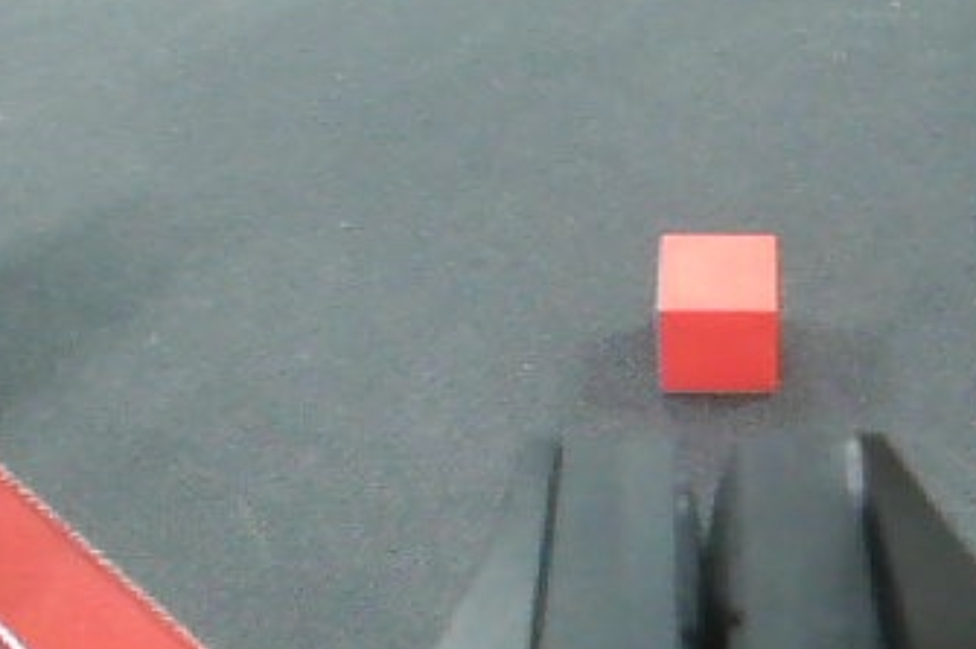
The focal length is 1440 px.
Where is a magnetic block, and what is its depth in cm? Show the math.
Position in the image: (721, 280)
Edge pixels: (718, 237), (718, 391)
Apparent size = 391 - 237 = 154 px
Real size ≈ 4.5 cm
Depth = focal length · real size / apparent size = 1440 · 4.5 / 154 = 42.1 cm
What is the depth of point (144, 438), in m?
0.422
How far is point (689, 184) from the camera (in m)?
0.506
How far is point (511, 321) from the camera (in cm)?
45.3
